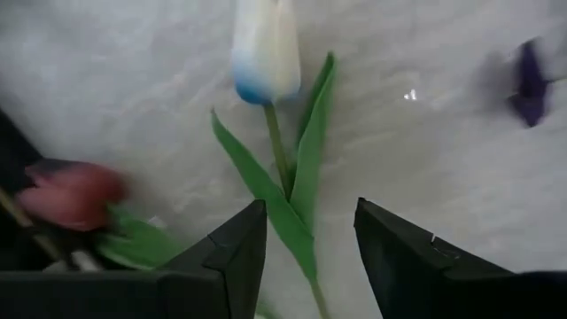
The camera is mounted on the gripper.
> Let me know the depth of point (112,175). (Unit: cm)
About 16.4 cm.
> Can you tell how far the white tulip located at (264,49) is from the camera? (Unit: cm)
About 11.2 cm.
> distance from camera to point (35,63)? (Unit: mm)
About 160 mm.
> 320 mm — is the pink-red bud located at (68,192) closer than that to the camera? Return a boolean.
True
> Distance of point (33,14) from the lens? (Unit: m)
About 0.152 m.
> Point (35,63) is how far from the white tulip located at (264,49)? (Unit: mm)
About 142 mm.
